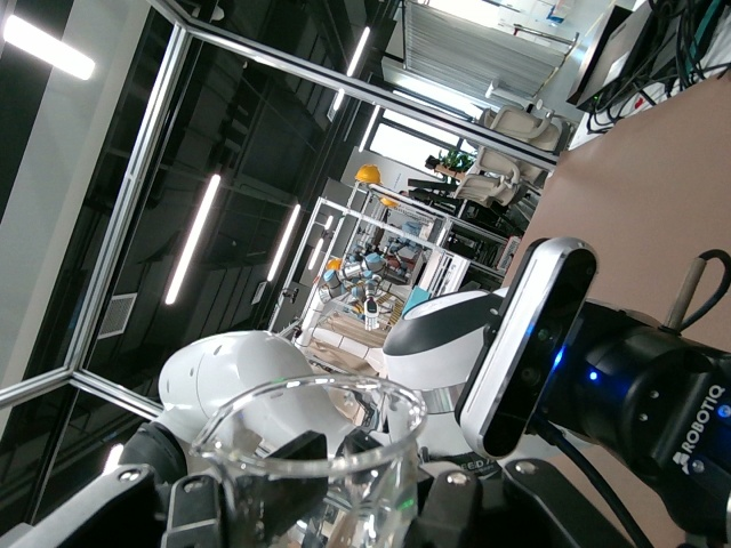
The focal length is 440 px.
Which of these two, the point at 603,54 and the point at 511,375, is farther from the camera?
the point at 603,54

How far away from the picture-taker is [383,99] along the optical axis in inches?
49.31

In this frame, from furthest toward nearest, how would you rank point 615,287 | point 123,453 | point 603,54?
point 603,54, point 615,287, point 123,453

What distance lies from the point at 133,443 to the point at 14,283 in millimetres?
2395

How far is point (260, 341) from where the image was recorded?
0.508 meters

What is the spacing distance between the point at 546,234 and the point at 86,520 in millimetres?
1084

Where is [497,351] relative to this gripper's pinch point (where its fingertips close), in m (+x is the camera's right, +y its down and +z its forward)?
(0.076, -0.022, 0.058)

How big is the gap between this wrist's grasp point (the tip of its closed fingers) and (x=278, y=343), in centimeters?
36.6

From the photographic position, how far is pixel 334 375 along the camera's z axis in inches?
6.24

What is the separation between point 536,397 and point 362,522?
0.135 metres

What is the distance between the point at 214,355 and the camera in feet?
1.680

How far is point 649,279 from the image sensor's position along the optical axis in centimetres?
55.4

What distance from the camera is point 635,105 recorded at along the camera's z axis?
0.841 m

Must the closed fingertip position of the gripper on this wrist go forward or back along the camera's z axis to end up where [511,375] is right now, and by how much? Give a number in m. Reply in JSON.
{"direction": "forward", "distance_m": 0.043}

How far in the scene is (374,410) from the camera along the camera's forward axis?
0.495 feet

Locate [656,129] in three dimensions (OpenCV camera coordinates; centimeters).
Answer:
(46.4, -23.6, 70.4)

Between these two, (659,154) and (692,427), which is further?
(659,154)

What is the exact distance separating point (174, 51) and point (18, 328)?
2018 mm

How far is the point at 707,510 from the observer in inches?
6.95

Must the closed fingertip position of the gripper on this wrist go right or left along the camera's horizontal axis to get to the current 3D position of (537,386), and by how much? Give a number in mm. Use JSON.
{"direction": "right", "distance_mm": 92}

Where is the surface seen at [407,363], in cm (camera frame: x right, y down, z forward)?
(3.1, 7.0, 35.2)

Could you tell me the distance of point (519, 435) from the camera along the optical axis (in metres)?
0.214

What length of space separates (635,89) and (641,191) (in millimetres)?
295

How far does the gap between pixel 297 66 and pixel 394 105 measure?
0.297 metres

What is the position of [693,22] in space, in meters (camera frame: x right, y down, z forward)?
(0.506, -0.394, 0.682)

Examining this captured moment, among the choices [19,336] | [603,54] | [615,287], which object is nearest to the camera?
[615,287]

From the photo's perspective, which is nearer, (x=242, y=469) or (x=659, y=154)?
(x=242, y=469)
